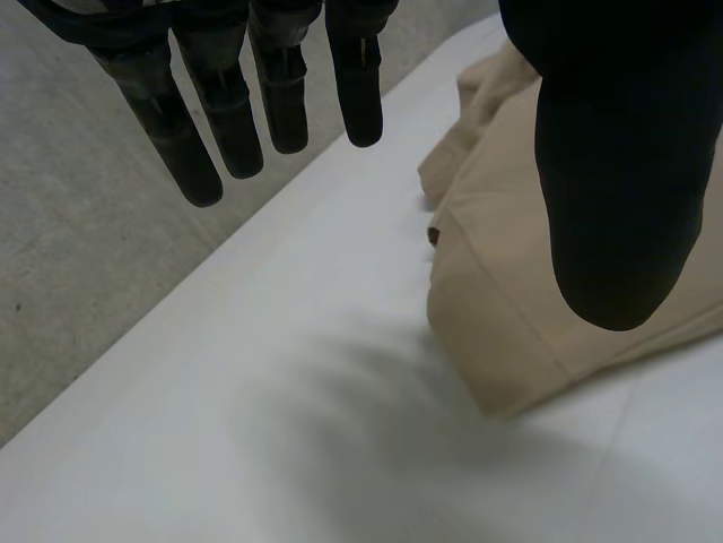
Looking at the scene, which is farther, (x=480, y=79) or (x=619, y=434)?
(x=480, y=79)

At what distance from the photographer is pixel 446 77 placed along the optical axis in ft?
2.10

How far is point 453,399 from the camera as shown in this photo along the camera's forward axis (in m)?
0.21

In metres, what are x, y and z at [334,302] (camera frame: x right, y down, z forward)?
(-0.021, 0.021, 0.334)

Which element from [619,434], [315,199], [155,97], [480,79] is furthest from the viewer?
[315,199]

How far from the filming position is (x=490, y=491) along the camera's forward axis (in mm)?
168

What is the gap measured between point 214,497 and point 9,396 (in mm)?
375

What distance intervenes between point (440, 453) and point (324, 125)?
613mm

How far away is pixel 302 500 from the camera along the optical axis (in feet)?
0.69

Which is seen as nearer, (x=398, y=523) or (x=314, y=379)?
(x=398, y=523)

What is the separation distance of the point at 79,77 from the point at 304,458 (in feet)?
1.66

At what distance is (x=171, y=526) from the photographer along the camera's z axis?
0.24 m

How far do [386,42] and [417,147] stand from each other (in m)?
0.40

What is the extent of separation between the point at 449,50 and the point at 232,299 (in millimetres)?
619

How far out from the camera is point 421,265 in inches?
12.22

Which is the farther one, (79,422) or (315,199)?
(315,199)

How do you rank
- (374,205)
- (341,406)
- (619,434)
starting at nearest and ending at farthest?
(619,434), (341,406), (374,205)

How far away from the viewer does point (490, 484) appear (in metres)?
0.17

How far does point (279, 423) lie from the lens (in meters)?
0.26

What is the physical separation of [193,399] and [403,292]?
180 millimetres

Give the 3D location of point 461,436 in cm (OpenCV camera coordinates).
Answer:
(4.3, 7.0, 19.3)

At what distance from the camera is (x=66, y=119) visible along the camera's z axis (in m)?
0.49

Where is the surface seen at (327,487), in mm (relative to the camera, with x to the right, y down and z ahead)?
(-17, 100, 209)
